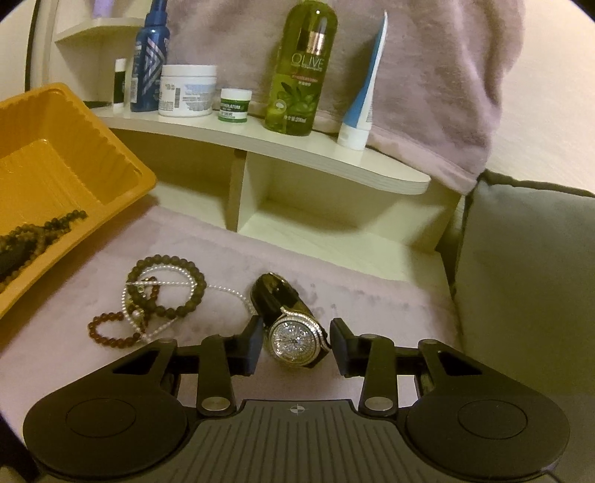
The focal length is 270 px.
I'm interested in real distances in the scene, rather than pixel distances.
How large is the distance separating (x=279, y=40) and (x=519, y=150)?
32.2cm

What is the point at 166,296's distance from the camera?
0.638 ft

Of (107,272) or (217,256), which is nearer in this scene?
(107,272)

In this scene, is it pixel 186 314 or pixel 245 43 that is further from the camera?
pixel 245 43

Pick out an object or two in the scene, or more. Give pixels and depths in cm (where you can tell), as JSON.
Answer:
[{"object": "white jar", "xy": [187, 91], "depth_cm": 24.3}, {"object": "pink towel", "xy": [427, 74], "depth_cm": 22.0}, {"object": "grey cushion", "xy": [528, 279], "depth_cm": 15.5}, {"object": "green olive bottle", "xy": [303, 71], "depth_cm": 21.8}, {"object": "cream shelf", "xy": [297, 149], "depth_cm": 22.5}, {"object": "dark bead bracelet", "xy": [167, 286]}]

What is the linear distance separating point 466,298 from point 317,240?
0.17 meters

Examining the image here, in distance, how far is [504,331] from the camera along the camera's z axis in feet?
0.53

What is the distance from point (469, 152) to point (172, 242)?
32.0 centimetres

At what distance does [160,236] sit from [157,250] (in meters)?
0.02

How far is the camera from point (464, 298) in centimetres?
23.0

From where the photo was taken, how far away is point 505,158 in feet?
0.87

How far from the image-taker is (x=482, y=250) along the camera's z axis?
0.719 feet

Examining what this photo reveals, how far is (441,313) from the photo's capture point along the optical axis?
0.783 ft

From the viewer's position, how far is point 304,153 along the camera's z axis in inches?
8.86

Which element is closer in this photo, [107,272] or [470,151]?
[107,272]

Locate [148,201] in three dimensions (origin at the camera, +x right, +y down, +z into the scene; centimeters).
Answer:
(-17.1, -6.2, 29.4)

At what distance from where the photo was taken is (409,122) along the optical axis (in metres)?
0.25

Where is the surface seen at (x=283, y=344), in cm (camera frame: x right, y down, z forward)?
(-0.5, 4.5, 13.3)
